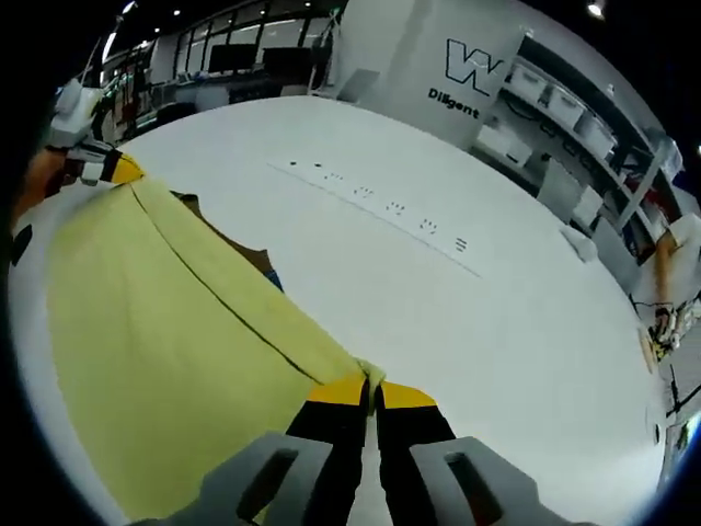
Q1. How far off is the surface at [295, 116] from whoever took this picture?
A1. 43.0 cm

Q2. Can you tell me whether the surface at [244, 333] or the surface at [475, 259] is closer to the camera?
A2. the surface at [244, 333]

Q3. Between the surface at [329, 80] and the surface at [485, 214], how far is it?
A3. 229.3 cm

